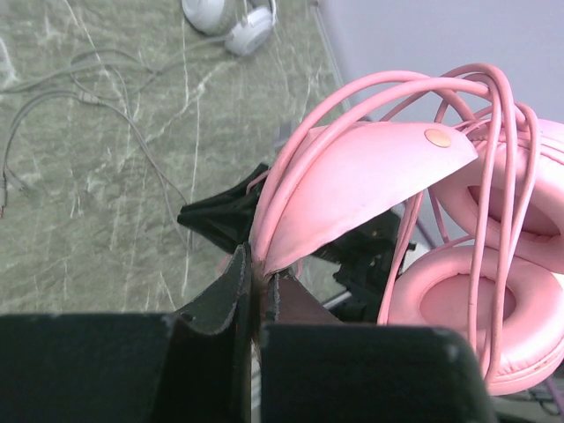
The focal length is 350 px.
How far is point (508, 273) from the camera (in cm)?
20.8
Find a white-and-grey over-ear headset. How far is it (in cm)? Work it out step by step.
Pixel: (212, 17)
Edge pixels: (196, 28), (272, 28)
Span in the image = 272 - 196 = 76 px
True span ≈ 13.4 cm
Distance from the camera = focal length × true span / span in the image = 350 × 13.4 / 76 = 61.7 cm
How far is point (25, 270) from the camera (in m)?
0.400
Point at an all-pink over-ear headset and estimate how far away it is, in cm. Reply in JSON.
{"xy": [492, 167], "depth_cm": 15.0}
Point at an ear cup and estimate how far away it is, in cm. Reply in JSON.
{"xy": [429, 297], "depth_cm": 22.5}
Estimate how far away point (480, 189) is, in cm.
15.6
